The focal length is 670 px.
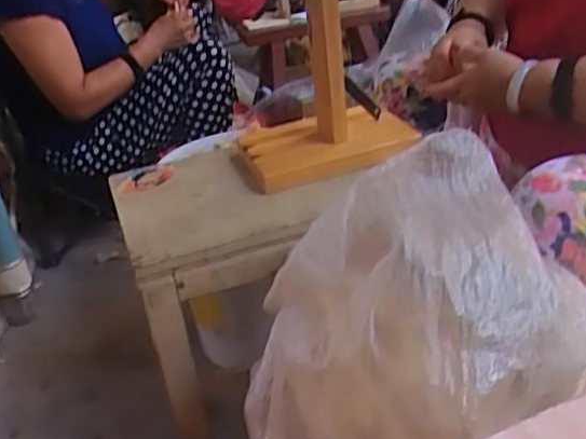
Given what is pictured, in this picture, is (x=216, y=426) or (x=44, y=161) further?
(x=44, y=161)

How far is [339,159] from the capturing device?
33.57 inches

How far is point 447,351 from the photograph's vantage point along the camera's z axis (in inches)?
21.58

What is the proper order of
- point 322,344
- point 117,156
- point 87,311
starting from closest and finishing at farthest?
point 322,344
point 87,311
point 117,156

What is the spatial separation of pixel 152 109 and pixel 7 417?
0.709 m

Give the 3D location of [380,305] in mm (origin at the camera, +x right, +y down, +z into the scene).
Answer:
(77, 76, 595)

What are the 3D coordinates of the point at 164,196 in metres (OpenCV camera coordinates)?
(-0.168, -0.030, 0.883)

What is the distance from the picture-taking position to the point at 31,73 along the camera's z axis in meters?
1.454

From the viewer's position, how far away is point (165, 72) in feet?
5.044

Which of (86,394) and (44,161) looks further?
(44,161)

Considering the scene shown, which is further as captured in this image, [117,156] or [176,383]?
[117,156]

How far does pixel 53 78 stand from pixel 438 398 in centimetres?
121.1

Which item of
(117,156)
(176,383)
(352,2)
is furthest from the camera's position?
(352,2)

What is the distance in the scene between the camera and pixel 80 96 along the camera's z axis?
4.855ft

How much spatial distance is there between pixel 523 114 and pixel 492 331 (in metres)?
0.408

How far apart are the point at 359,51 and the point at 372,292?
1.554 metres

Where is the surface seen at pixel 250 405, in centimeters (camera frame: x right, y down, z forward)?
(-4.2, 18.5, 67.5)

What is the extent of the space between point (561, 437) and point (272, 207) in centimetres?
46.9

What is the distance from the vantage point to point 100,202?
1.649 m

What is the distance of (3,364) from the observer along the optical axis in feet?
4.534

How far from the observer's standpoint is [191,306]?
1218 millimetres

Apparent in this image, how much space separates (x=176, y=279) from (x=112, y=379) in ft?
1.830

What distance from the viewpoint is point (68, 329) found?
1.374 m
